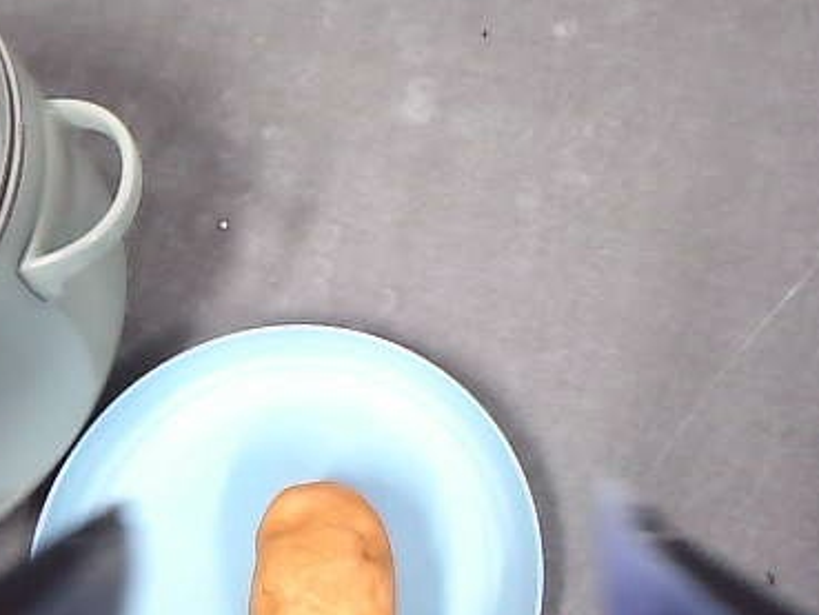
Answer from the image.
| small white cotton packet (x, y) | not in view |
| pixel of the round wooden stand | no round wooden stand visible |
